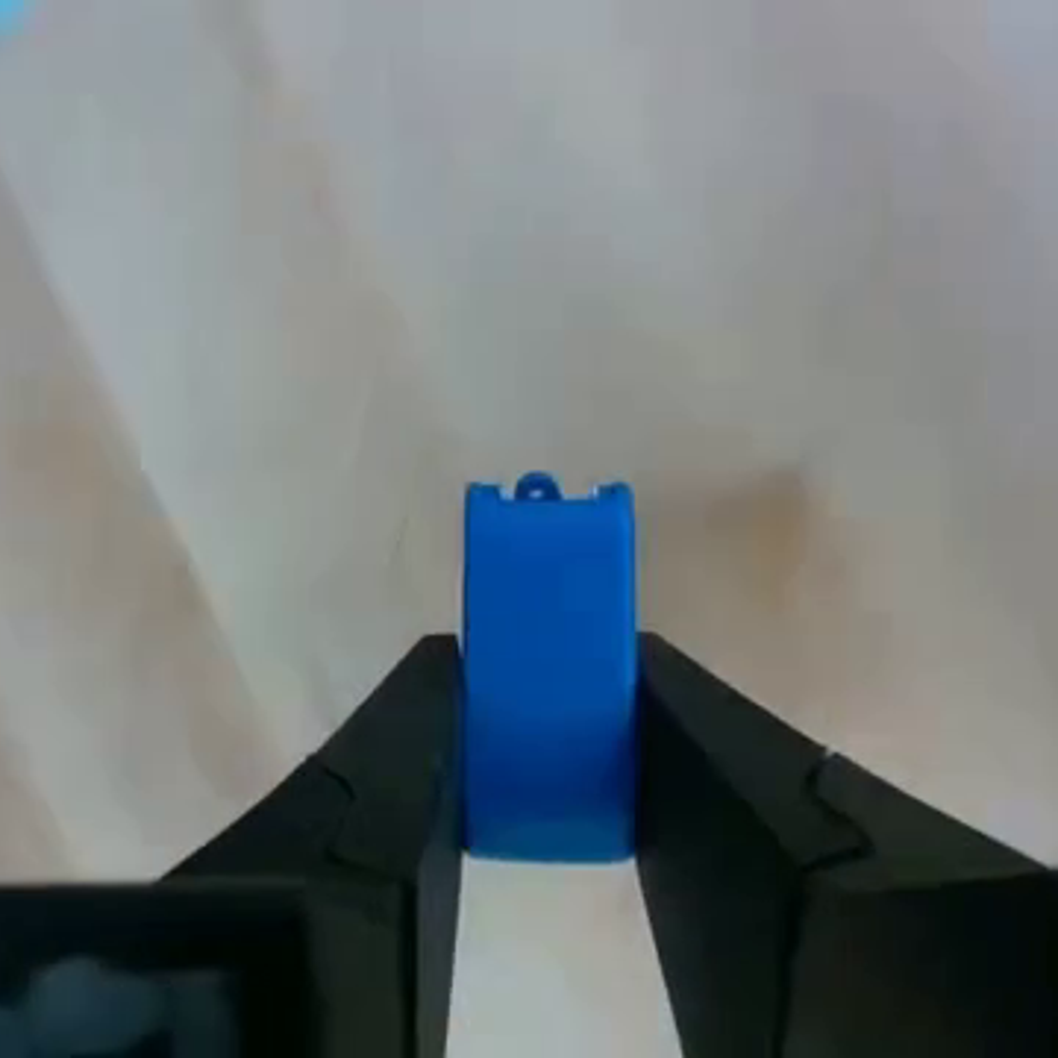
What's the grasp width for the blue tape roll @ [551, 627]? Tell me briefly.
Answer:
For the blue tape roll @ [551, 627], the width is 0.017 m.
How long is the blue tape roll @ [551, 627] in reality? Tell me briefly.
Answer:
The span of the blue tape roll @ [551, 627] along its longest direction is 0.038 m.
